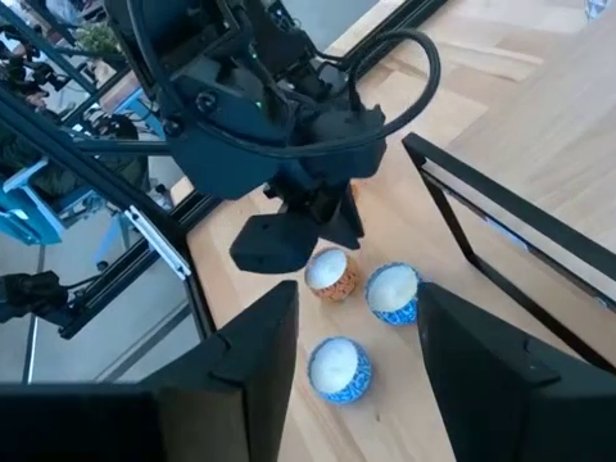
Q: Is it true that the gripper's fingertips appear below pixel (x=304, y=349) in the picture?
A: No.
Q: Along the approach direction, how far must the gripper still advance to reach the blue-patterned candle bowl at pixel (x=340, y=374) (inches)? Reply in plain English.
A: The forward distance from the fingertips along the gripper's axis to the blue-patterned candle bowl at pixel (x=340, y=374) is 9.0 inches.
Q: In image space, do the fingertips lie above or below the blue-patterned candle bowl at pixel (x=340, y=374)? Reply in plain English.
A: The fingertips appear above the blue-patterned candle bowl at pixel (x=340, y=374) in the camera image.
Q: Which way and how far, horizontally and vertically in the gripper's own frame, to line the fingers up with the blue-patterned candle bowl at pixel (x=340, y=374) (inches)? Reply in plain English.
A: In the tool frame, pointing the fingers straight at the blue-patterned candle bowl at pixel (x=340, y=374) calls for a shift of 0.2 inches to the right and 8.4 inches down.
